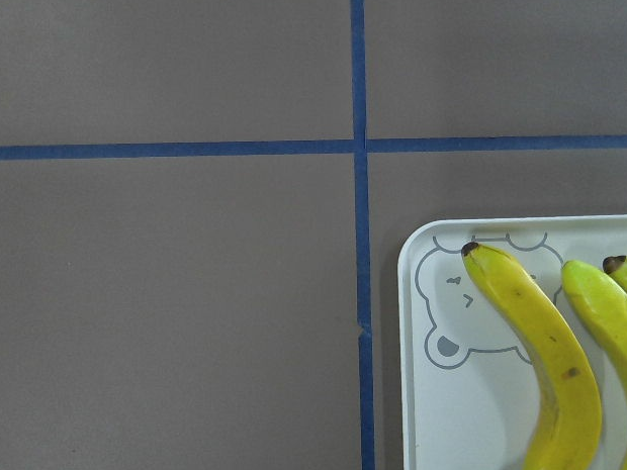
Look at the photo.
> How far is the banana located at 545,338 located from the spot at pixel 424,225, in inches?
4.3 inches.
> How far is the spot at pixel 393,231 located from the spot at pixel 317,270, in inches?
2.5 inches.
> How far is the spot at pixel 407,427 located from the spot at pixel 368,438, in inches?
1.2 inches.
